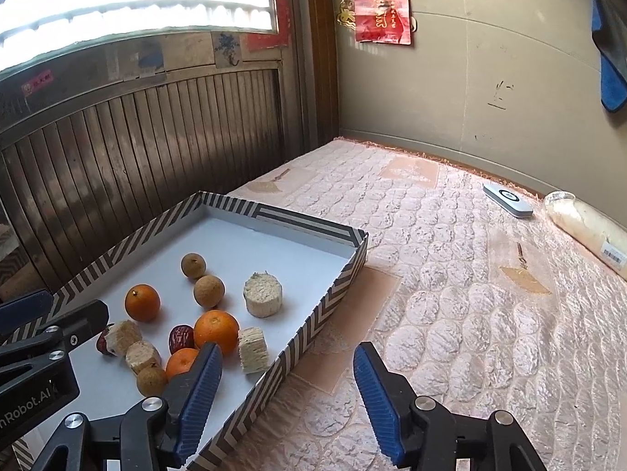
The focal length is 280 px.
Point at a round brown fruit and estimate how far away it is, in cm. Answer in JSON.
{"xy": [208, 289], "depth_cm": 22.6}
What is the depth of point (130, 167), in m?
0.374
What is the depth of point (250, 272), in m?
0.270
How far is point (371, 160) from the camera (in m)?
0.500
